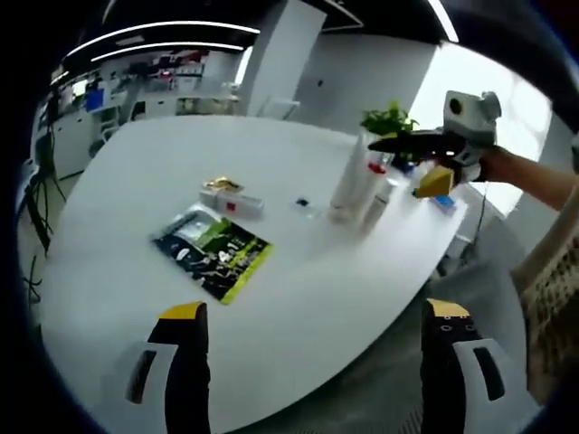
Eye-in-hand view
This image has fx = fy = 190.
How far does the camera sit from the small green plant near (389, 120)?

91.1 centimeters.

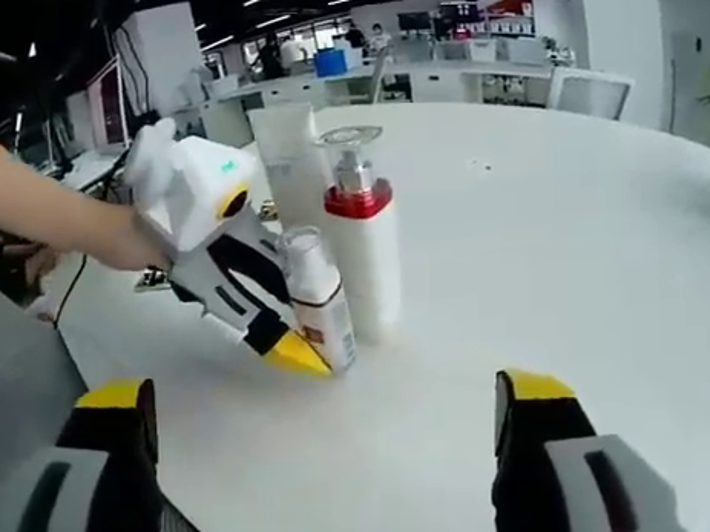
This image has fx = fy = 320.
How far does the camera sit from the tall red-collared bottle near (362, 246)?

20.8 centimeters.

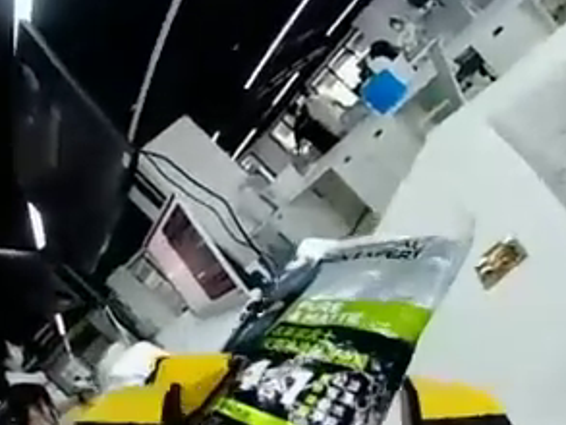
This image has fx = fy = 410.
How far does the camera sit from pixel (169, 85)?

433.1 centimeters.

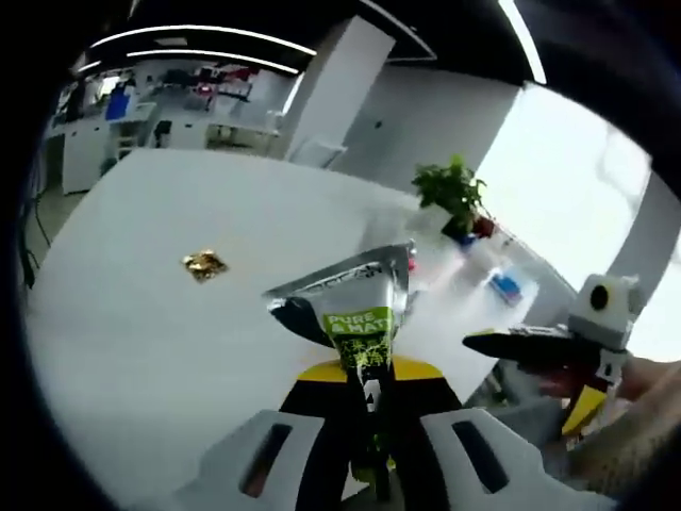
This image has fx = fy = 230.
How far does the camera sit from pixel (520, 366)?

17.2 centimeters.

